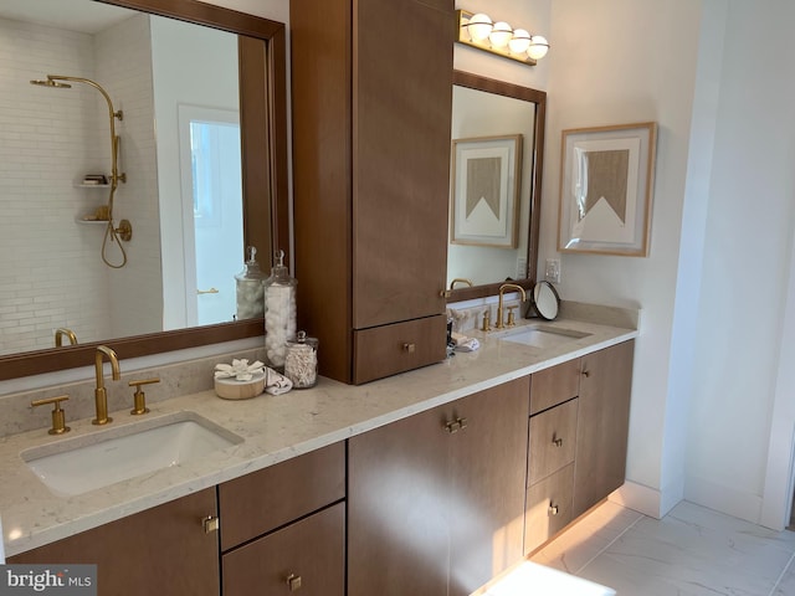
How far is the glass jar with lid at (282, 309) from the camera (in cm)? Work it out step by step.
Endpoints: (280, 250), (279, 368)
Real size ≈ 37.8 cm
Size in pixels = √((280 − 279)² + (368 − 250)²) = 118 px
Focal length ≈ 590 px
Distance = focal length × real size ÷ size in pixels = 590 × 37.8 ÷ 118 = 189.0 cm
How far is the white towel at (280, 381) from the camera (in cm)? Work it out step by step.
Endpoints: (272, 368), (272, 395)
Real size ≈ 8.2 cm
Size in pixels = 395 − 368 = 27 px
Distance = focal length × real size ÷ size in pixels = 590 × 8.2 ÷ 27 = 179.2 cm
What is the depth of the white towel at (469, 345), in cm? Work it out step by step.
Endpoints: (456, 347), (480, 343)
Real size ≈ 9.7 cm
Size in pixels = √((480 − 456)² + (347 − 343)²) = 24 px
Distance = focal length × real size ÷ size in pixels = 590 × 9.7 ÷ 24 = 238.5 cm
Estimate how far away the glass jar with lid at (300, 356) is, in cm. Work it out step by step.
Endpoints: (301, 330), (300, 388)
Real size ≈ 17.8 cm
Size in pixels = √((301 − 300)² + (388 − 330)²) = 58 px
Distance = focal length × real size ÷ size in pixels = 590 × 17.8 ÷ 58 = 181.1 cm
